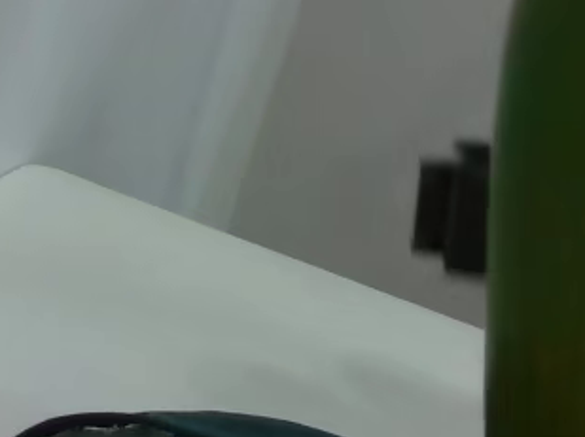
Measured from the camera, the farther of the surface at x=460, y=4 and the surface at x=19, y=288 is the surface at x=460, y=4.
From where the picture was taken, the surface at x=309, y=8 is about 1.5m away.
Of the surface at x=72, y=243 and the surface at x=248, y=156, the one sitting further away is the surface at x=248, y=156.
Along the camera's viewing axis, the surface at x=460, y=65 is 1.5m out.
Measured point to point, the surface at x=460, y=65 and the surface at x=72, y=243 are 0.9m apart.
In this image, the depth of the surface at x=214, y=199 is roughly 1.5m.
The surface at x=309, y=8 and the surface at x=214, y=199 are 0.3m apart.
